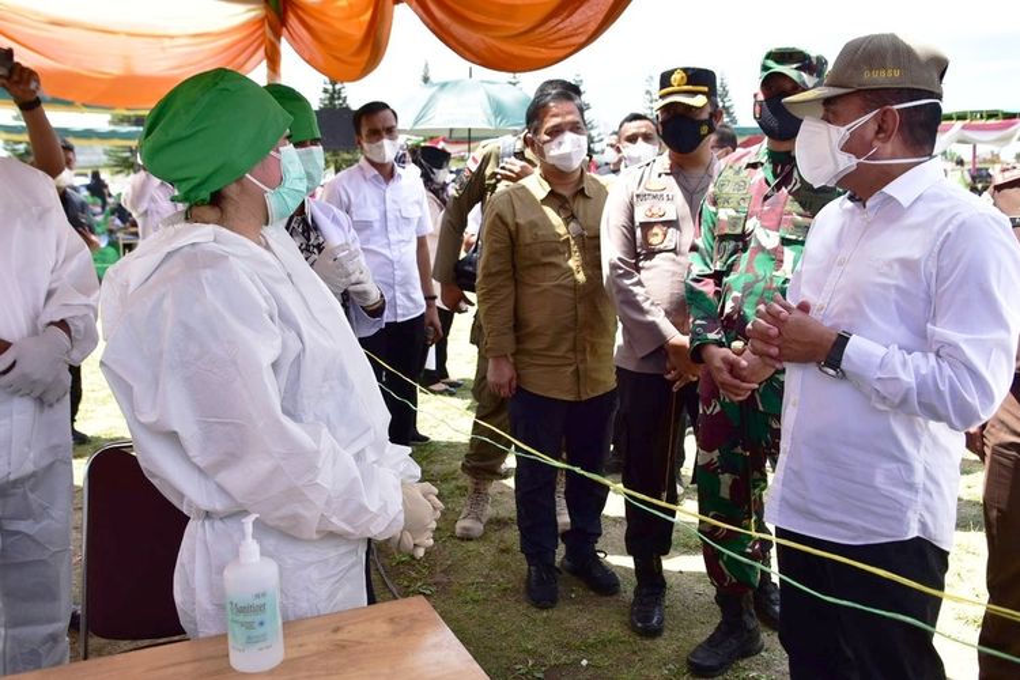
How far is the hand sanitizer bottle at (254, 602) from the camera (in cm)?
132.5
